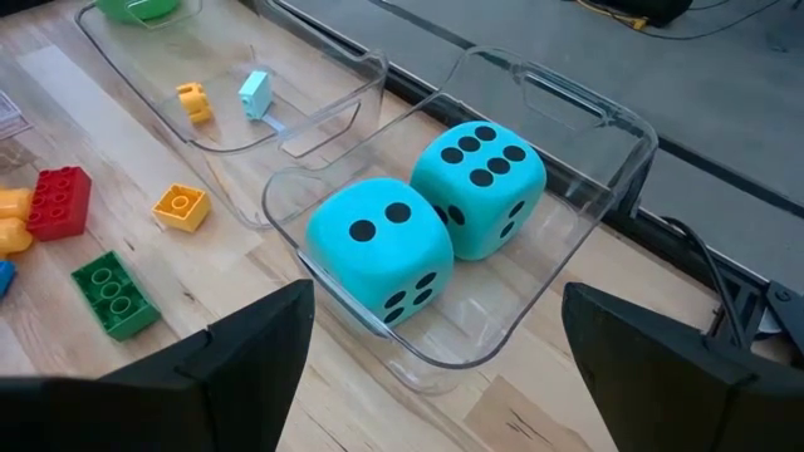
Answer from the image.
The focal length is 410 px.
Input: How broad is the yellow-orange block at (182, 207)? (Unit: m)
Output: 0.039 m
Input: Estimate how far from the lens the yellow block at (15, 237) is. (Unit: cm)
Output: 32.1 cm
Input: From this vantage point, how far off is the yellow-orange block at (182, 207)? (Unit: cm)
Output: 34.3 cm
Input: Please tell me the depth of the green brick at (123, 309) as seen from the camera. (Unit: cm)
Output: 29.9 cm
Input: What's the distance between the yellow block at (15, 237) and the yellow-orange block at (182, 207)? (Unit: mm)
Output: 126 mm
